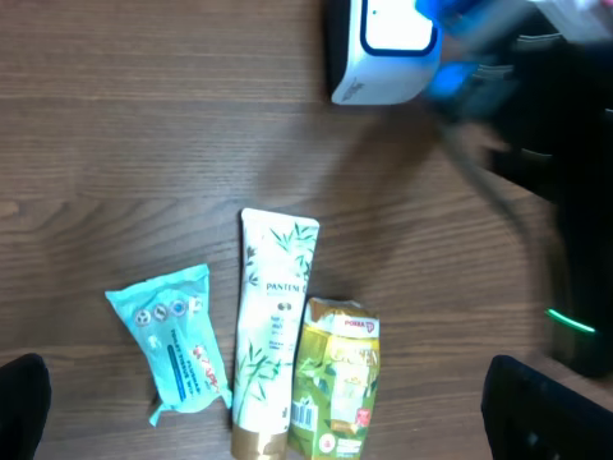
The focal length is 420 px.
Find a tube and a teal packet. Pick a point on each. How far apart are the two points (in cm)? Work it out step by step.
Tube: pixel (279, 234), depth ≈ 37.4 cm
Teal packet: pixel (162, 306), depth ≈ 34.3 cm
Offset across the image ≈ 11.4 cm
Depth offset = 37.4 - 34.3 = 3.1 cm
Distance = sqrt(offset across the image^2 + depth offset^2) = sqrt(11.4^2 + 3.1^2) = 11.8 cm
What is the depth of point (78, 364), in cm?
35.4
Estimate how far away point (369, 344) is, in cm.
36.1
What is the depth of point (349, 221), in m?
0.411
